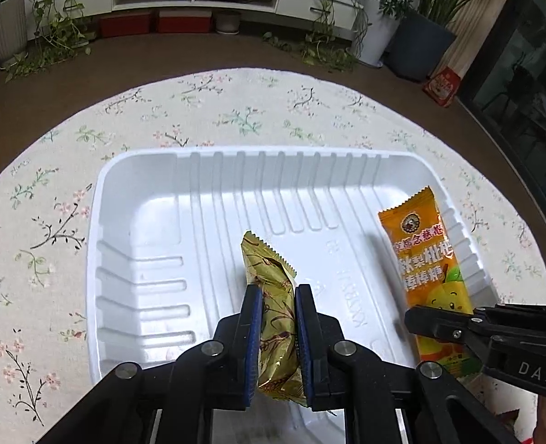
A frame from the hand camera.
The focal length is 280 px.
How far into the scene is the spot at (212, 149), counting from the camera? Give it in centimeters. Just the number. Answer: 18.8
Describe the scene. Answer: A white ribbed tray sits on a rounded table with a floral pattern. A black gripper holds a gold foil packet over the tray, and another black gripper at the right is by an orange packet. Potted plants and a brown floor are visible in the background.
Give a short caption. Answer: Black grippers handle shiny packets over a white plastic tray on a floral table.
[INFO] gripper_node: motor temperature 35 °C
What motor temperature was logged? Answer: 35 °C
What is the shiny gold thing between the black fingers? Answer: A foil packet
